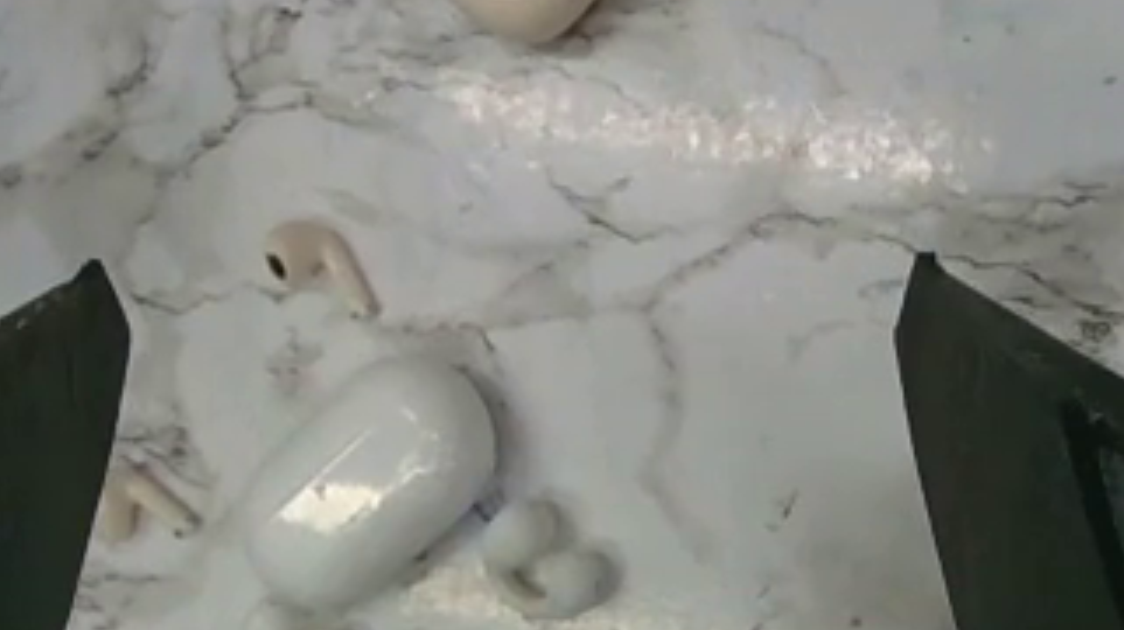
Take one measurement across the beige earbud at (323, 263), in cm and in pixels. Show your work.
Actual size ~ 2.6 cm
Endpoints: (266, 241), (367, 280)
Size in the image = sqrt((367 - 266)**2 + (280 - 241)**2) = 108 px
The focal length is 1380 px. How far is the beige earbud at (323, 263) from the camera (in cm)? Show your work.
Distance from the camera = focal length * actual size / size in the image = 1380 * 2.6 / 108 = 33.2 cm
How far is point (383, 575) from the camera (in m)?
0.308
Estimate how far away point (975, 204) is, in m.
0.279
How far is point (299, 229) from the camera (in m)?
0.335
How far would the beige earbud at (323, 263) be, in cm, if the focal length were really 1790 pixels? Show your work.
Distance from the camera = focal length * actual size / size in the image = 1790 * 2.6 / 108 = 43.1 cm
